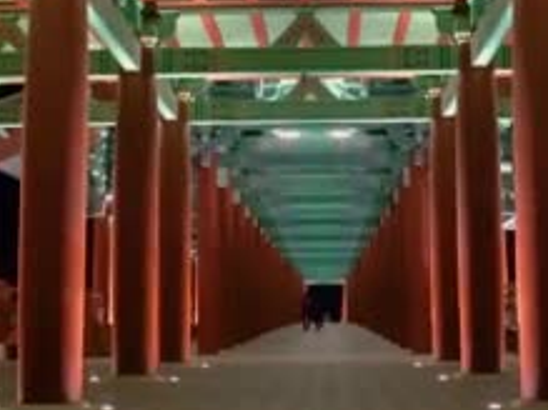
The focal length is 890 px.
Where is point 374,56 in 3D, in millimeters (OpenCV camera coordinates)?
(1993, -2942, 17669)

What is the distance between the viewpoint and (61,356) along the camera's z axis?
1033 cm

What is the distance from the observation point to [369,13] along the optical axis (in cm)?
1732

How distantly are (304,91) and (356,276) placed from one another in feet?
125

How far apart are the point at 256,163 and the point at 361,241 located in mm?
23592

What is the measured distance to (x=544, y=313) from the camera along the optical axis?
34.2ft

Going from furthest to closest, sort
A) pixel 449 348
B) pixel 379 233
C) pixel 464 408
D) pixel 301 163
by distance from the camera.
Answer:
1. pixel 379 233
2. pixel 301 163
3. pixel 449 348
4. pixel 464 408

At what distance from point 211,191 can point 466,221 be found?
11.7m

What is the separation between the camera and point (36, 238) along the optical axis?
34.3ft

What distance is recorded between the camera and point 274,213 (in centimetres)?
4419

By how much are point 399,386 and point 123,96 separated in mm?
7370

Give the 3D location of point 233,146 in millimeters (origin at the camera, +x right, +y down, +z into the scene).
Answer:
(-1282, -1891, 28930)

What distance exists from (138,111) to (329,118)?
6.11 meters

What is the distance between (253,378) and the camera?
48.7 feet

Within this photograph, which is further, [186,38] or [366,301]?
[366,301]

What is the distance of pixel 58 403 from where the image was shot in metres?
10.2

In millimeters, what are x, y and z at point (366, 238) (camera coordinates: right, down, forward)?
(5321, 1953, 50670)

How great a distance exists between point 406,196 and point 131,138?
13.4 metres

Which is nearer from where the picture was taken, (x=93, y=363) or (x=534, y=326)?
(x=534, y=326)

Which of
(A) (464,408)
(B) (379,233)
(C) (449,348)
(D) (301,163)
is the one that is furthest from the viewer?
(B) (379,233)

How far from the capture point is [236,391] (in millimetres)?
12571

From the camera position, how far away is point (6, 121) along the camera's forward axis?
863 inches

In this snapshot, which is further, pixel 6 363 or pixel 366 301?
pixel 366 301
